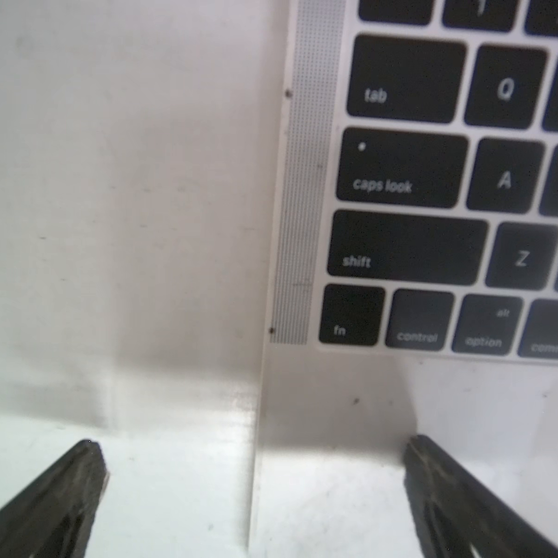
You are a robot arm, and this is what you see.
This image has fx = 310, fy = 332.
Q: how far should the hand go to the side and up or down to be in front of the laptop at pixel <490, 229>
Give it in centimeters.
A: 6.2 centimetres to the right / 6.1 centimetres up.
